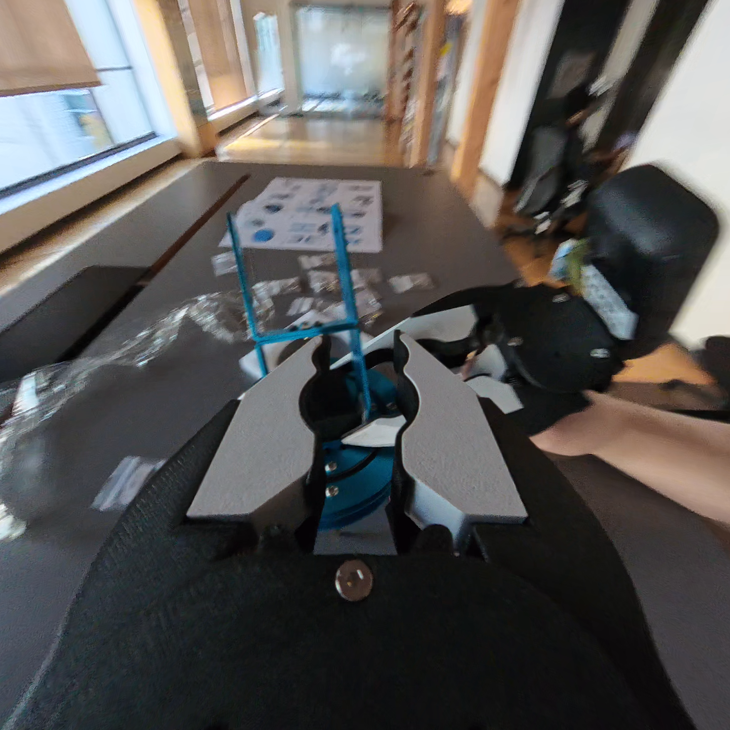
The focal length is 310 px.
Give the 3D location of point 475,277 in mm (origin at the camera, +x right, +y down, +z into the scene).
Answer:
(177, -141, 498)

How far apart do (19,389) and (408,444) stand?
16.57 inches

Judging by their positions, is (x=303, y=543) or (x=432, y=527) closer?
(x=432, y=527)

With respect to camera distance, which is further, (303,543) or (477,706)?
(303,543)

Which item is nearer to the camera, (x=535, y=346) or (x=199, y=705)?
(x=199, y=705)

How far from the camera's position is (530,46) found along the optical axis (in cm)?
409.2

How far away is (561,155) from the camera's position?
2.575m

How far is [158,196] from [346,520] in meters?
0.866

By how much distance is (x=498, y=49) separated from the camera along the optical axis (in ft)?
6.889

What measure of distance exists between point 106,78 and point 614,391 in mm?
6814

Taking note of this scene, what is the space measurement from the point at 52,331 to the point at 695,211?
556mm

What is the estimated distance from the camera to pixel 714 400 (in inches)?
65.36

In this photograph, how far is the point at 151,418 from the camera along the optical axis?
290 millimetres

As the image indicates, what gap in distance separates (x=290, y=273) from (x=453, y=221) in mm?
394

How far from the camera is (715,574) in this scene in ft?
0.705

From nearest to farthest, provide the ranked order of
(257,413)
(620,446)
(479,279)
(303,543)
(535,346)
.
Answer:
(257,413) → (535,346) → (303,543) → (620,446) → (479,279)

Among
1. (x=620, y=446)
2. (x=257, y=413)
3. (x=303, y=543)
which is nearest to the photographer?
(x=257, y=413)

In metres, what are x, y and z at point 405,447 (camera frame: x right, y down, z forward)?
(0.010, 0.021, 0.078)

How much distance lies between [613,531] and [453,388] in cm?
23.9

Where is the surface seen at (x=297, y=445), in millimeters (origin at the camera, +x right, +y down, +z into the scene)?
(-17, 21, 79)

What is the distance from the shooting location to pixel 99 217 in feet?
11.463

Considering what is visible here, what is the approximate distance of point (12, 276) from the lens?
2583 millimetres

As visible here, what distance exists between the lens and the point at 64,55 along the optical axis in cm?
340.2
